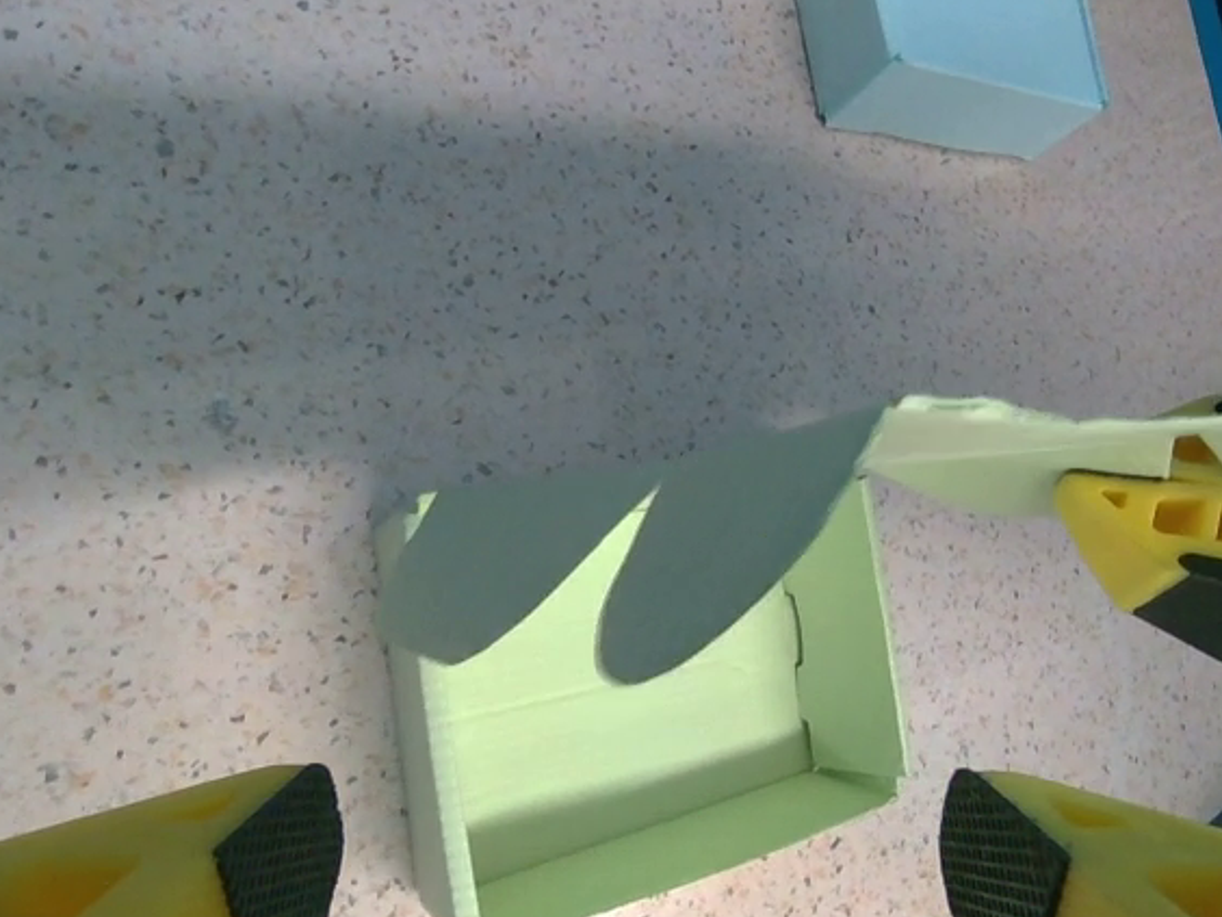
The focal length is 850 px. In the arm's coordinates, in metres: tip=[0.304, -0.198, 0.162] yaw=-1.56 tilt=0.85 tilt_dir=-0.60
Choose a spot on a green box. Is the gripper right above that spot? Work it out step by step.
Green box: pixel (573, 794)
Spot straight below the gripper: (322, 727)
Gap right in the picture ~ 0.074 m
Gap up in the picture ~ -0.021 m
Picture right, in the arm's axes = (cos(yaw), sin(yaw)) = (cos(-1.56), sin(-1.56)) = (0.011, -1.000)
Picture up, in the arm's axes = (-sin(yaw), cos(yaw)) = (1.000, 0.011)
Move = gap right * picture right + gap up * picture up = 0.074 * (0.011, -1.000) + (-0.021) * (1.000, 0.011) = (-0.020, -0.074) m
Target = tip + move = (0.304, -0.198) + (-0.020, -0.074) = (0.284, -0.272) m
Length of the move = sqrt((-0.020)**2 + (-0.074)**2) = 0.077 m
Lined up (within 0.02 m)? 0.077 >= 0.02, so no
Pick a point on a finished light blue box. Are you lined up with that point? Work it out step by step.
Finished light blue box: pixel (982, 68)
Spot straight below the gripper: (322, 727)
Gap right in the picture ~ 0.232 m
Gap up in the picture ~ 0.259 m
Picture right, in the arm's axes = (cos(yaw), sin(yaw)) = (cos(-1.56), sin(-1.56)) = (0.011, -1.000)
Picture up, in the arm's axes = (-sin(yaw), cos(yaw)) = (1.000, 0.011)
Move = gap right * picture right + gap up * picture up = 0.232 * (0.011, -1.000) + 0.259 * (1.000, 0.011) = (0.262, -0.229) m
Target = tip + move = (0.304, -0.198) + (0.262, -0.229) = (0.566, -0.427) m
Length of the move = sqrt(0.262**2 + (-0.229)**2) = 0.348 m
Lined up (within 0.02 m)? 0.348 >= 0.02, so no
